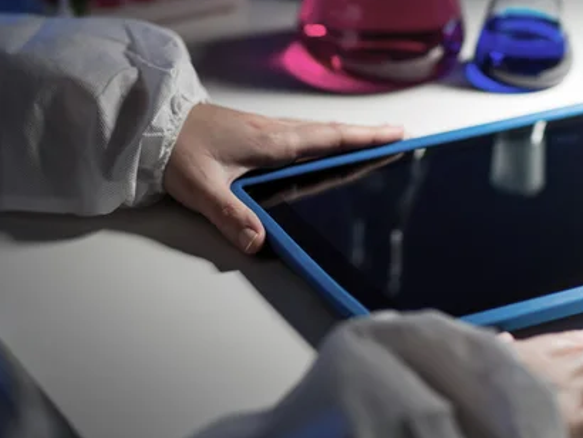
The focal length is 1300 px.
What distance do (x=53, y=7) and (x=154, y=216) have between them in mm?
292

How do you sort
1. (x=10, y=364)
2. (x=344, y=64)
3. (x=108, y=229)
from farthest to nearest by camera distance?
(x=344, y=64), (x=108, y=229), (x=10, y=364)

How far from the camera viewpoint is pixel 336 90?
3.38 ft

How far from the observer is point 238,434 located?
0.59 metres

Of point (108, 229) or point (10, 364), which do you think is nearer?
point (10, 364)

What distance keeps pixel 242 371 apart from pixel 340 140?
9.4 inches

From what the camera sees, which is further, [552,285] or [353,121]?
[353,121]

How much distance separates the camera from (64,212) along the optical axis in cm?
87

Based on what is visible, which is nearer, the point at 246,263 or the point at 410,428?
the point at 410,428

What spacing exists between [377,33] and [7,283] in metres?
0.37

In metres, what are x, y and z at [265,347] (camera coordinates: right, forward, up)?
(-0.02, 0.75, -0.07)

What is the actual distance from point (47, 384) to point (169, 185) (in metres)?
0.21

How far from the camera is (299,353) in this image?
75cm

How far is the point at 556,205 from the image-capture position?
0.85m

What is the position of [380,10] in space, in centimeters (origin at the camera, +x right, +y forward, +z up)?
(7, 100, 16)

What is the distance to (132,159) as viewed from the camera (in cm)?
87

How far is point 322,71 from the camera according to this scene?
1.06 metres

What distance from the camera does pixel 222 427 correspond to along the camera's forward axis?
0.60 metres

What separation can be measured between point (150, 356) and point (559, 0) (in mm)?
468

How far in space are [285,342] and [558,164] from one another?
26 centimetres

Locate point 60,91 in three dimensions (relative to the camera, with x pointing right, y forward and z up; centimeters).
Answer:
(-16, 87, 9)

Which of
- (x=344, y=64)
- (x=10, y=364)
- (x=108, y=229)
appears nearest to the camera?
(x=10, y=364)

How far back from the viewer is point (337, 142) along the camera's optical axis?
0.91 meters
